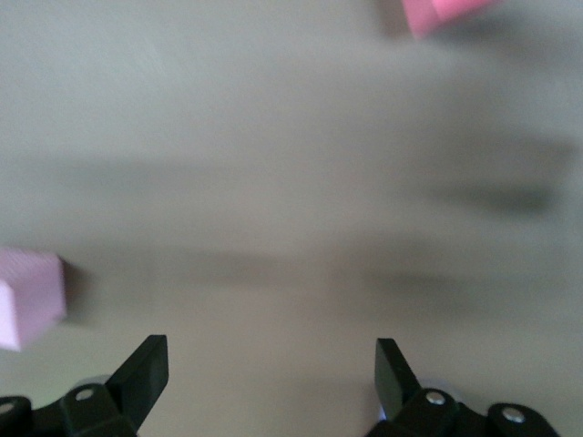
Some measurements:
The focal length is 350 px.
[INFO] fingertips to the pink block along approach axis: 14.1 centimeters
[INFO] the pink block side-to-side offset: left by 22.3 centimeters
